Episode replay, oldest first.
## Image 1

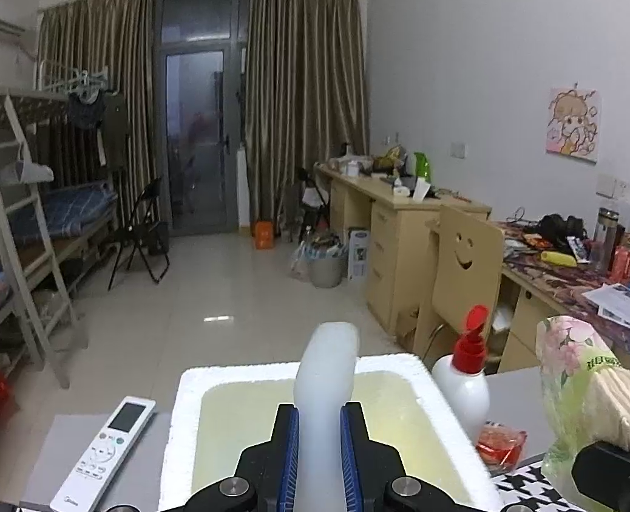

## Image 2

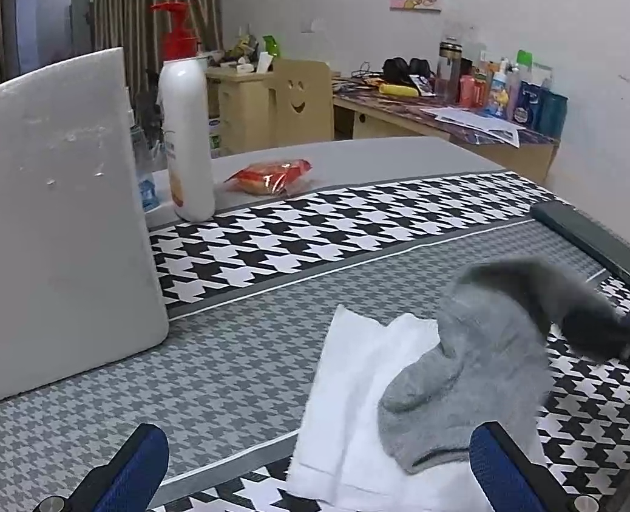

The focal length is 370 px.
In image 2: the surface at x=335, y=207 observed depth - 0.4 m
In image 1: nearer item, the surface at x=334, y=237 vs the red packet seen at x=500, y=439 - the red packet seen at x=500, y=439
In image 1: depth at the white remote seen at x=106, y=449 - 0.3 m
